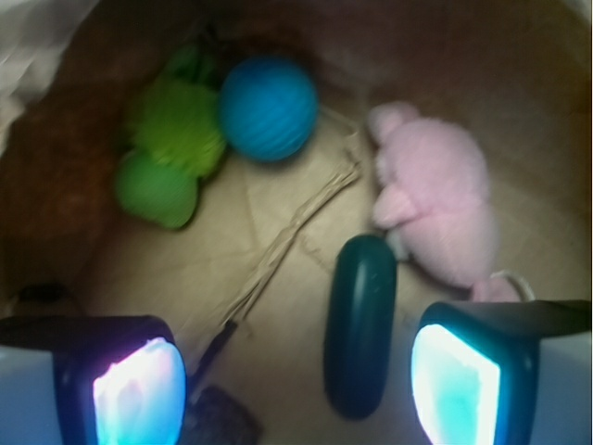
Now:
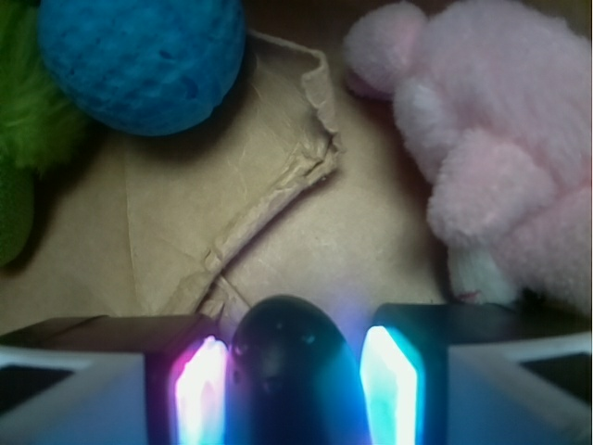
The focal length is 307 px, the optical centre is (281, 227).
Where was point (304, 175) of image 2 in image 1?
[343, 180]
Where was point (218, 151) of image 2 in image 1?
[296, 165]
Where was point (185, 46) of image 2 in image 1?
[297, 129]
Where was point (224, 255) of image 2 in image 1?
[302, 219]
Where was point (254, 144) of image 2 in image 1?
[315, 161]
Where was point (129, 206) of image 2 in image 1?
[248, 193]
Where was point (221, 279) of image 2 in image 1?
[300, 231]
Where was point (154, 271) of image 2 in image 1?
[264, 227]
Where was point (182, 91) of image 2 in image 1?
[292, 146]
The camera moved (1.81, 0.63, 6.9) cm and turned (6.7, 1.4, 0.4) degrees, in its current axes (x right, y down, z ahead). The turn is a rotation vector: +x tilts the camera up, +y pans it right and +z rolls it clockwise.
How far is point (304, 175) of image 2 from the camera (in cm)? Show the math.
Same point in image 1: (343, 180)
Lens distortion: small
Corrected for the turn = (343, 180) rotated by (-6.7, -1.4, -0.4) degrees = (334, 216)
Shift in y = 216 − 175 = 41 px
Pixels from centre = 216 − 227 = -11 px
Depth = (focal length × move down − pixels from centre × move ahead) ÷ shift = (307 × 0.63 − (-11) × 6.9) ÷ 41 = (193.41 − (-75.9)) ÷ 41 = 269.31 ÷ 41 = 6.6 cm
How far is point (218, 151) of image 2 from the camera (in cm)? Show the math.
Same point in image 1: (296, 165)
Lens distortion: small
Corrected for the turn = (296, 165) rotated by (-6.7, -1.4, -0.4) degrees = (288, 202)
Shift in x = 288 − 218 = 70 px
Pixels from centre = 288 − 281 = 7 px
Depth = (focal length × move right − pixels from centre × move ahead) ÷ shift = (307 × 1.81 − 7 × 6.9) ÷ 70 = (555.67 − 48.3) ÷ 70 = 507.37 ÷ 70 = 7.2 cm
